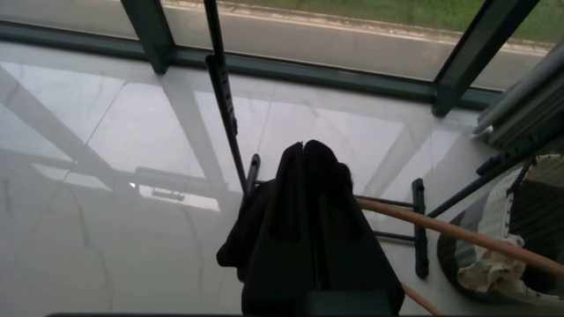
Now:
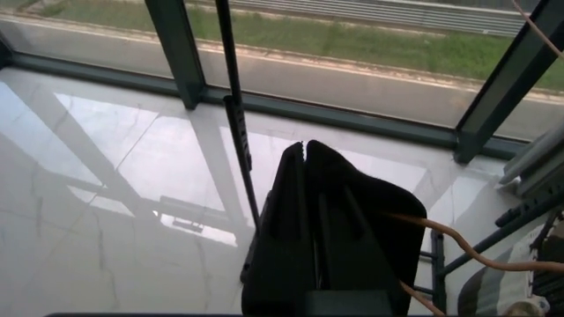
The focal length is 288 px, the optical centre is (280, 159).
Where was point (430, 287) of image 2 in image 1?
[412, 235]
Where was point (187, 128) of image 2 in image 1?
[159, 94]
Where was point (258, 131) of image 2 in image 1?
[237, 94]
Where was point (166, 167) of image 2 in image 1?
[142, 137]
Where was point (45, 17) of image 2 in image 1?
out of view
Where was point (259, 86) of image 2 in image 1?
[230, 45]
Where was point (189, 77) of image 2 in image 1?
[156, 37]
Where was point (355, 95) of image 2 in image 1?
[334, 51]
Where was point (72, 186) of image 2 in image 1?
[39, 164]
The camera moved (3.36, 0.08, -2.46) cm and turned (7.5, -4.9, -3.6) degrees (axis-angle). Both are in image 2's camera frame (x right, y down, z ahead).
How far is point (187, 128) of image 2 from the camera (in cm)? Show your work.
Match in image 1: (159, 94)
Lens distortion: small
With the camera's turn undone = (159, 94) rotated by (-7.5, 4.9, 3.6) degrees = (192, 128)
Shift in x = 192 - 187 = 5 px, too small to triangulate
Depth ≈ 149.5 cm
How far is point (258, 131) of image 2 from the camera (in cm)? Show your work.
Match in image 1: (237, 94)
Lens distortion: small
With the camera's turn undone = (237, 94) rotated by (-7.5, 4.9, 3.6) degrees = (265, 131)
Shift in x = 265 - 258 = 7 px, too small to triangulate
Depth ≈ 149.1 cm
